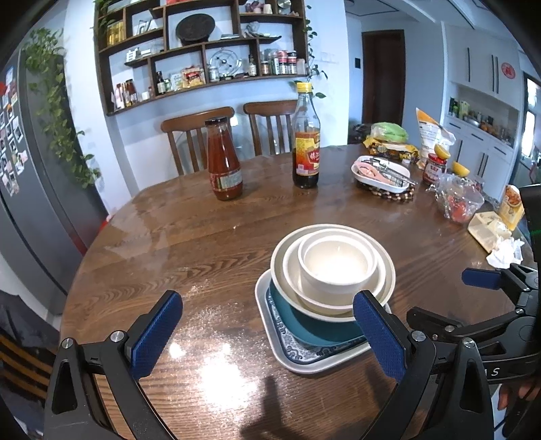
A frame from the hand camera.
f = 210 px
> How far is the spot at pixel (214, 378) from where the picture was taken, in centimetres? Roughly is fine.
19cm
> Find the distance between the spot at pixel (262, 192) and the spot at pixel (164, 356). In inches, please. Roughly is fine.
15in
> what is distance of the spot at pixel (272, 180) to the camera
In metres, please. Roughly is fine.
0.53m
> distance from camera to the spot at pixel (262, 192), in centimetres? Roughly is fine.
48cm
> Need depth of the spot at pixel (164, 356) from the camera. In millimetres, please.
205mm
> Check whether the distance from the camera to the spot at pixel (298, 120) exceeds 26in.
No
